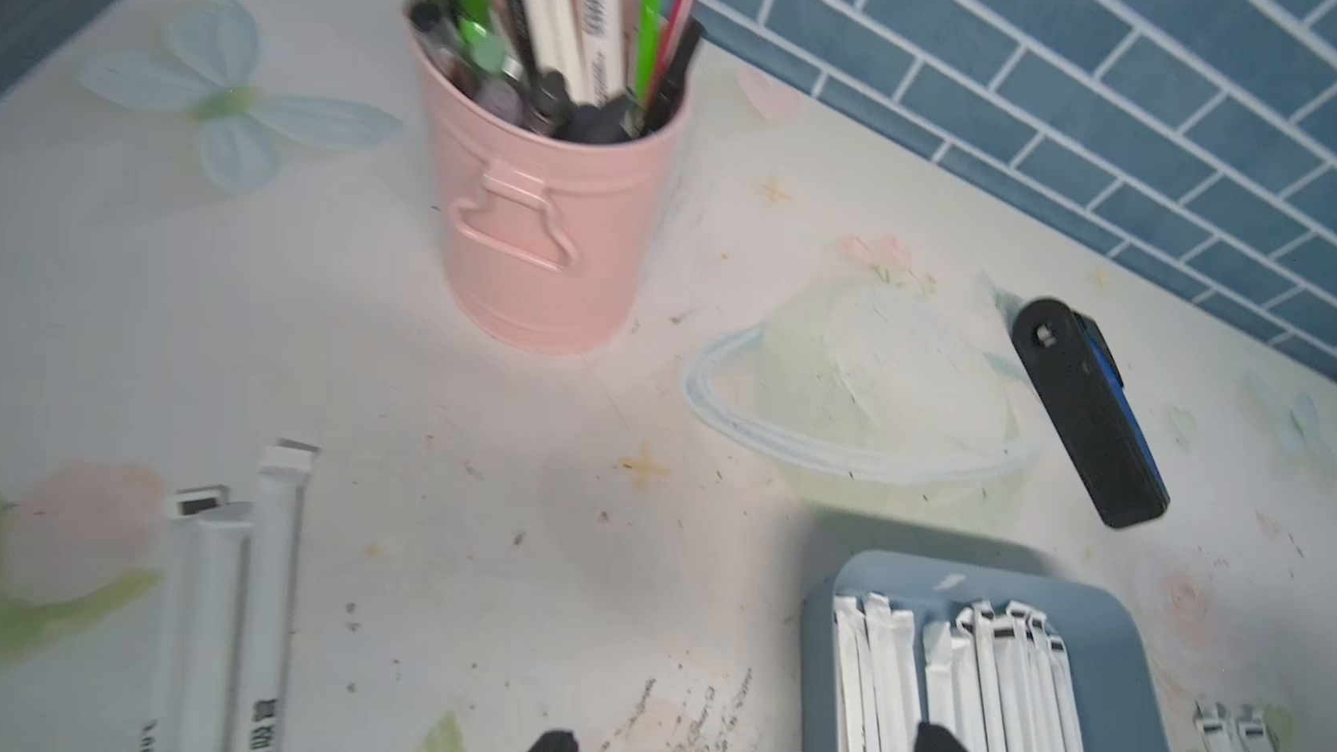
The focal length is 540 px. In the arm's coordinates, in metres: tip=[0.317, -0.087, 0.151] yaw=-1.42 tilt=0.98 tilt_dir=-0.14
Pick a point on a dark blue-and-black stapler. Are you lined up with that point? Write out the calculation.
Dark blue-and-black stapler: pixel (1085, 418)
Spot straight below the gripper: (601, 723)
Gap right in the image ≈ 0.308 m
Gap up in the image ≈ 0.172 m
Image right, in the arm's axes = (cos(yaw), sin(yaw)) = (cos(-1.42), sin(-1.42)) = (0.150, -0.989)
Image up, in the arm's axes = (-sin(yaw), cos(yaw)) = (0.989, 0.150)
Move = gap right * image right + gap up * image up = 0.308 * (0.150, -0.989) + 0.172 * (0.989, 0.150) = (0.216, -0.279) m
Target = tip + move = (0.317, -0.087) + (0.216, -0.279) = (0.533, -0.366) m
Length of the move = sqrt(0.216^2 + (-0.279)^2) = 0.353 m
Lined up (within 0.02 m)? 0.353 >= 0.02, so no
